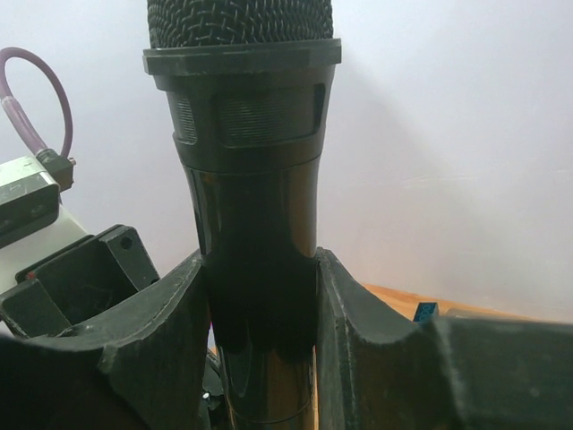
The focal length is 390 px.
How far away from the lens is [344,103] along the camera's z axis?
0.73 meters

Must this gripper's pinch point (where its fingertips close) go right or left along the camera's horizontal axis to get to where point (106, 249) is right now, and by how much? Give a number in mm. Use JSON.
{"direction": "left", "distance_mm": 96}

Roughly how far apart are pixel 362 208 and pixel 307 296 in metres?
0.70

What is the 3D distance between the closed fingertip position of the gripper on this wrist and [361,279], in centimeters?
77.0

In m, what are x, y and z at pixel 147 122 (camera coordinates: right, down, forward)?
(-0.278, -0.185, 0.754)

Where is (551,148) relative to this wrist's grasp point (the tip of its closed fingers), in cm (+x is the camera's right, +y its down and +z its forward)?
(35.5, -10.4, 35.6)

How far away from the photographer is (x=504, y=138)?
21.42 inches

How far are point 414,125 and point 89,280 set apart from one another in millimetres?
565

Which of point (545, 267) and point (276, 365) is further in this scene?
point (545, 267)

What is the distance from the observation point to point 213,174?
9.6 cm

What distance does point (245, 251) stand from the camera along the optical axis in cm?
10.5

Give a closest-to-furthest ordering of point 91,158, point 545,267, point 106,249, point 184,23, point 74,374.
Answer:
point 74,374 → point 184,23 → point 106,249 → point 545,267 → point 91,158

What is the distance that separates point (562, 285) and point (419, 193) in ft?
0.81

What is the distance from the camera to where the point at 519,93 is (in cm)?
51.0

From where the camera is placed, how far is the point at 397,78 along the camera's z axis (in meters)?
0.63

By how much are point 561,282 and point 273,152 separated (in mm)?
621

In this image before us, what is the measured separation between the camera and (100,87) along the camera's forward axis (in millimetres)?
704

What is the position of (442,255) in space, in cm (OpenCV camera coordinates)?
(27.9, 7.3, 69.5)

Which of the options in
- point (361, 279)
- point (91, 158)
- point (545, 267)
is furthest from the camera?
point (361, 279)

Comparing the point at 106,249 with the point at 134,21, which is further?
the point at 134,21

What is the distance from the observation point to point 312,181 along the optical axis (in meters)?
0.10

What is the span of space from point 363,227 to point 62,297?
672 millimetres

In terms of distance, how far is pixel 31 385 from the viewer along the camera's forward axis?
3.1cm

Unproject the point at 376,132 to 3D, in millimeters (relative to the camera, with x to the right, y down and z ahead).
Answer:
(163, -151, 704)

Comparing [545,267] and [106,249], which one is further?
[545,267]

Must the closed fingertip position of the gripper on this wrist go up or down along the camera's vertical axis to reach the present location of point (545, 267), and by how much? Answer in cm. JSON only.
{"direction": "down", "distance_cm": 5.9}

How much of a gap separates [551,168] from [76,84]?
77.2 cm
